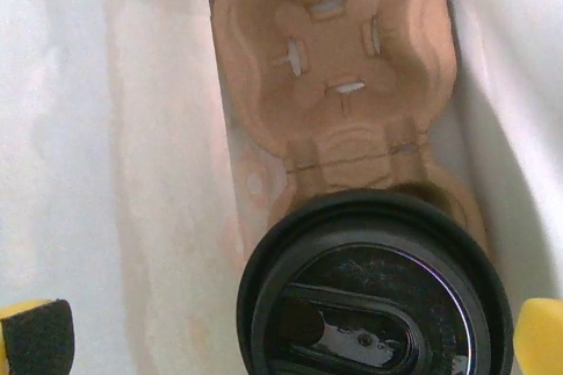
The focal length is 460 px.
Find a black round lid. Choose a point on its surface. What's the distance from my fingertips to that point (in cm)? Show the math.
Where the fingertips would meet: at (289, 322), depth ≈ 9.3 cm
Black round lid: at (375, 314), depth ≈ 13.7 cm
Forward = object depth − fingertip depth = 13.7 − 9.3 = 4.4 cm
Right of the fingertips ≈ 2.7 cm
Down from the fingertips ≈ 1.4 cm
Straight-line distance = √(forward² + right² + down²) = √(4.4² + 2.7² + 1.4²) = 5.3 cm
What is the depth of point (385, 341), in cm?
13.7
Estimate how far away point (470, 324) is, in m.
0.13
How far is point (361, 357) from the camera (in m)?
0.14
